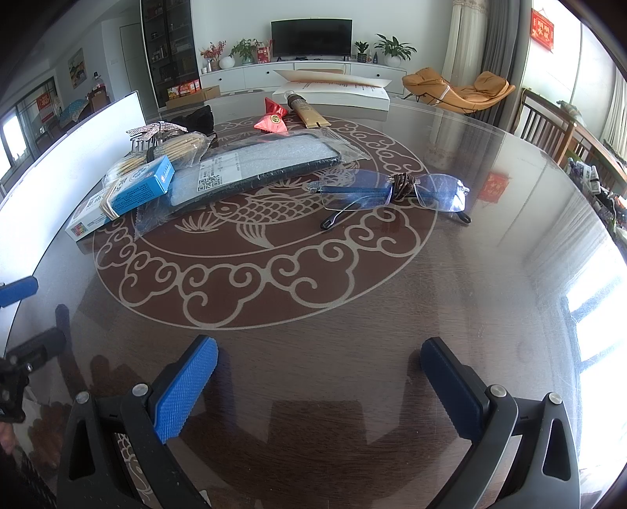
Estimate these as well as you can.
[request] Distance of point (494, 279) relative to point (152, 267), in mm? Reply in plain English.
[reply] Taking depth into account, point (152, 267) and point (494, 279) are 249 mm apart.
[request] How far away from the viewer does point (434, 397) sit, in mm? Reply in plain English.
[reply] Measured from the camera, point (434, 397) is 99 mm away.
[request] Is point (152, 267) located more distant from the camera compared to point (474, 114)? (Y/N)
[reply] N
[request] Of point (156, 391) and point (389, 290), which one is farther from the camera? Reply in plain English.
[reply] Of the two, point (389, 290) and point (156, 391), the farther is point (389, 290).
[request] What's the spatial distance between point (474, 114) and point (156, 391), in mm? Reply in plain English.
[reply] From point (474, 114) to point (156, 391) it is 2658 mm.
